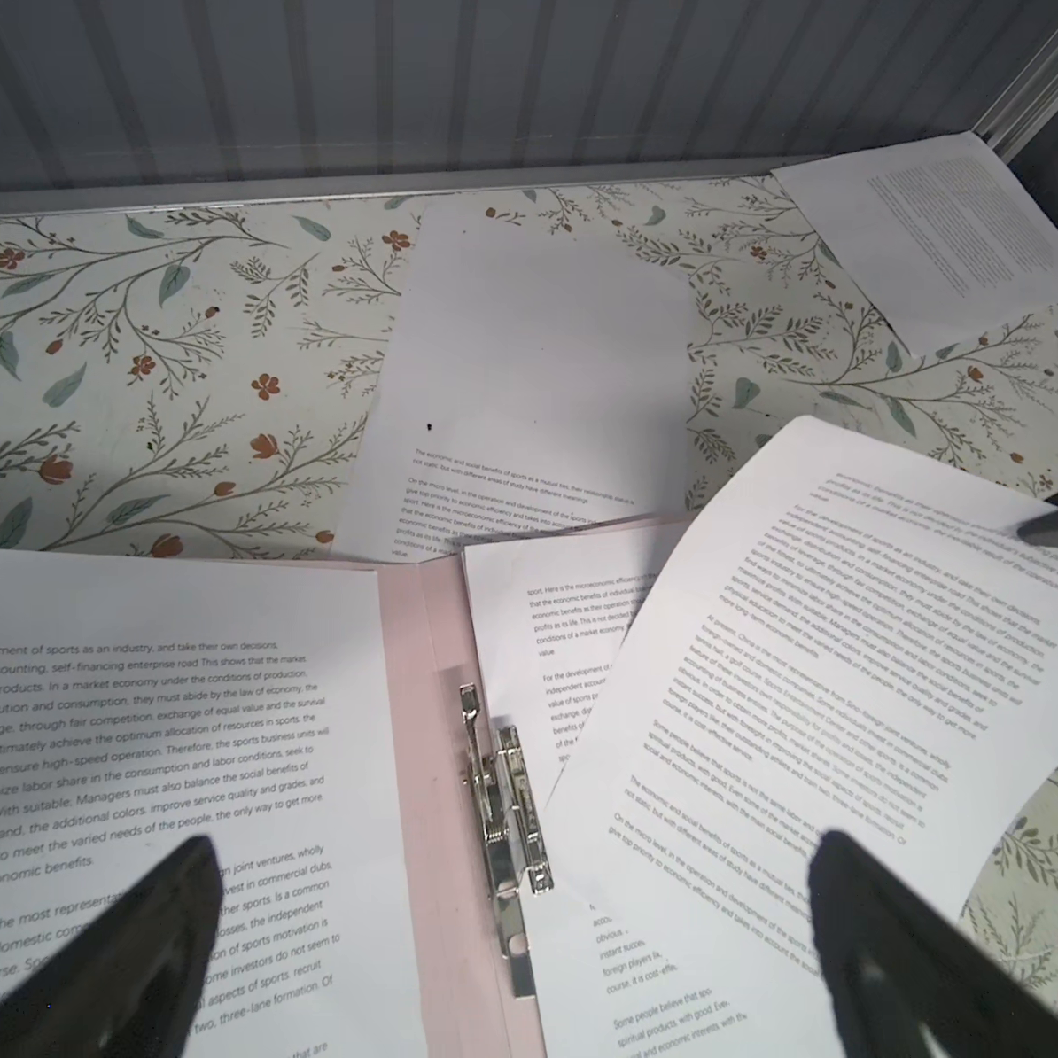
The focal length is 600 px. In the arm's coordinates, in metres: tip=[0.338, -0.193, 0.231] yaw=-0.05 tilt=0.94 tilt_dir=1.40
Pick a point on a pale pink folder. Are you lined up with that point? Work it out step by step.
Pale pink folder: pixel (474, 1015)
Where the gripper would land if it went straight down: (432, 858)
Gap right in the image: about 0.022 m
Gap up in the image: about -0.056 m
Image right, in the arm's axes = (cos(yaw), sin(yaw)) = (cos(-0.05), sin(-0.05)) = (0.999, -0.050)
Image up, in the arm's axes = (-sin(yaw), cos(yaw)) = (0.050, 0.999)
Move = gap right * image right + gap up * image up = 0.022 * (0.999, -0.050) + (-0.056) * (0.050, 0.999) = (0.019, -0.057) m
Target = tip + move = (0.338, -0.193) + (0.019, -0.057) = (0.357, -0.250) m
Distance to move = sqrt(0.019^2 + (-0.057)^2) = 0.060 m
Lined up (within 0.02 m)? 0.060 >= 0.02, so no
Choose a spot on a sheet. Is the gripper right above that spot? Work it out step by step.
Sheet: pixel (870, 661)
Where the gripper would land if it went straight down: (432, 858)
Gap right in the image: about 0.194 m
Gap up in the image: about 0.076 m
Image right, in the arm's axes = (cos(yaw), sin(yaw)) = (cos(-0.05), sin(-0.05)) = (0.999, -0.050)
Image up, in the arm's axes = (-sin(yaw), cos(yaw)) = (0.050, 0.999)
Move = gap right * image right + gap up * image up = 0.194 * (0.999, -0.050) + 0.076 * (0.050, 0.999) = (0.198, 0.066) m
Target = tip + move = (0.338, -0.193) + (0.198, 0.066) = (0.536, -0.127) m
Distance to move = sqrt(0.198^2 + 0.066^2) = 0.209 m
Lined up (within 0.02 m)? 0.209 >= 0.02, so no
